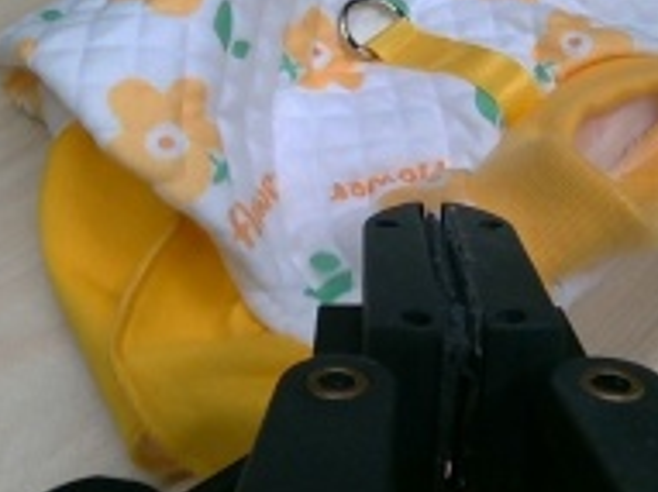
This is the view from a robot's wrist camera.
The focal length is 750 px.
closer: pixel (473,349) or the yellow ribbed collar located at (604,184) = pixel (473,349)
pixel (56,73) depth = 15.9 centimetres
pixel (32,380) depth estimate = 17.1 centimetres
pixel (632,273) depth beyond pixel (621,390) = 13.4 centimetres
line length the yellow ribbed collar located at (604,184) to pixel (473,242) = 6.2 centimetres
